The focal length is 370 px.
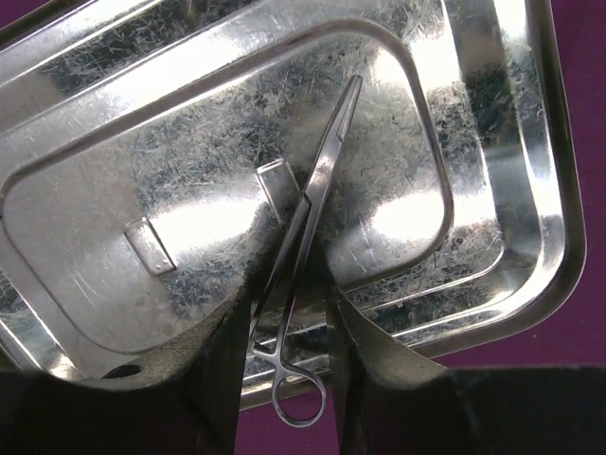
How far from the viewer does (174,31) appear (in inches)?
4.67

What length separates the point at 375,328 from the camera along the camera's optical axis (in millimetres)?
99

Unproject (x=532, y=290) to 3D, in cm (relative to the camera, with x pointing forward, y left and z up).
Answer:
(14.4, -8.8, -2.4)

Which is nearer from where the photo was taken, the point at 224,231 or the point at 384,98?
the point at 384,98

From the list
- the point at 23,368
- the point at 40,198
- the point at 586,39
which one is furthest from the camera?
the point at 23,368

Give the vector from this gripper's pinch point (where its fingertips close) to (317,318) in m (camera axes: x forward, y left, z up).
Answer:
(0.009, -0.012, -0.013)

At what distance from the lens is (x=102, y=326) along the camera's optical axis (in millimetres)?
166

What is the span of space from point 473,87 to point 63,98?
0.462 feet

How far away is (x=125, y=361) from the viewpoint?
17.3 cm

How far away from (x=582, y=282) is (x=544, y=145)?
6.0 centimetres

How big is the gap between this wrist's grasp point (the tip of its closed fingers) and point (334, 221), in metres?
0.034

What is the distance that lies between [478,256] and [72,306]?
0.569 feet

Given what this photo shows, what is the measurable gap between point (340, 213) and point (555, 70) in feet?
0.271

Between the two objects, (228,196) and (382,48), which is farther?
(228,196)

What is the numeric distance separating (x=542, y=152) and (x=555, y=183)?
1.3 centimetres

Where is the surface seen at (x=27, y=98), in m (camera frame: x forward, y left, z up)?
(0.130, 0.100, 0.047)

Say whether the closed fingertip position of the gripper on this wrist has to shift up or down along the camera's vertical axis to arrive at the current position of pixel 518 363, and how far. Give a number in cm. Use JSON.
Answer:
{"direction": "down", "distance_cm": 3.4}

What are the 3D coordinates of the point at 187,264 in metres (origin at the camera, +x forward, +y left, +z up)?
(0.151, 0.050, -0.014)

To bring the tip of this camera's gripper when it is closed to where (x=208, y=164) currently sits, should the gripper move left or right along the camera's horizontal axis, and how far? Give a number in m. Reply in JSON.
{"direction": "left", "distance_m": 0.028}

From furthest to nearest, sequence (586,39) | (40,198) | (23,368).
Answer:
1. (23,368)
2. (40,198)
3. (586,39)

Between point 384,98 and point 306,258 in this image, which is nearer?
point 384,98

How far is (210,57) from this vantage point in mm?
121

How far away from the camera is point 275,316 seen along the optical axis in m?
0.157

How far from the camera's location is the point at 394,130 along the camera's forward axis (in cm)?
12.6

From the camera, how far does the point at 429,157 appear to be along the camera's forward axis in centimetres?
12.9

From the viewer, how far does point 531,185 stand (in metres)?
0.128

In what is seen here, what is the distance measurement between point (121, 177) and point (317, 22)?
90mm
